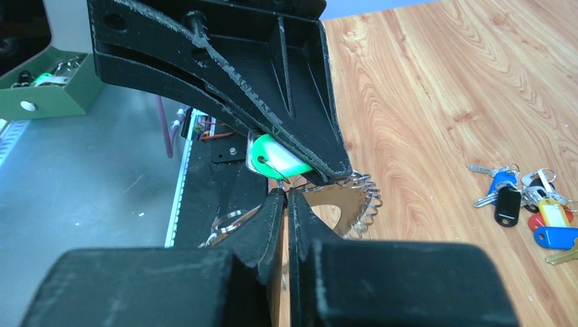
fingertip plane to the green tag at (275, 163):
7 millimeters
